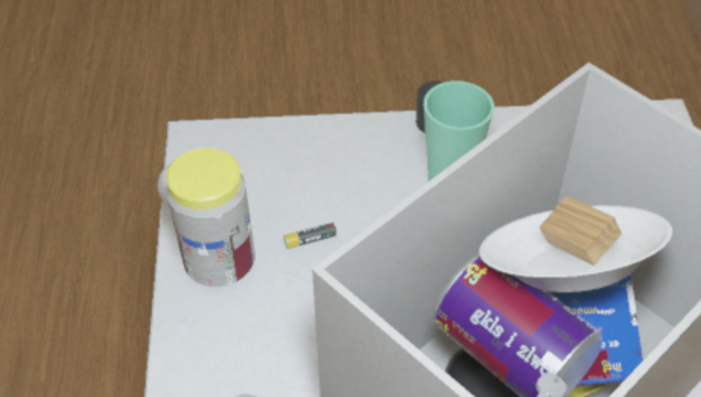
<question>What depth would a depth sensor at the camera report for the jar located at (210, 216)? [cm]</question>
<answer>roughly 79.7cm</answer>
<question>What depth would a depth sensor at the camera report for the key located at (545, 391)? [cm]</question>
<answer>roughly 63.0cm</answer>
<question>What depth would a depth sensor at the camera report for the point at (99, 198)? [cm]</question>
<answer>roughly 190.7cm</answer>
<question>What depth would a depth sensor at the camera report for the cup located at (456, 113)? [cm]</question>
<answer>roughly 92.8cm</answer>
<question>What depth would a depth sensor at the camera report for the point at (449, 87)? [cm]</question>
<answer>roughly 90.5cm</answer>
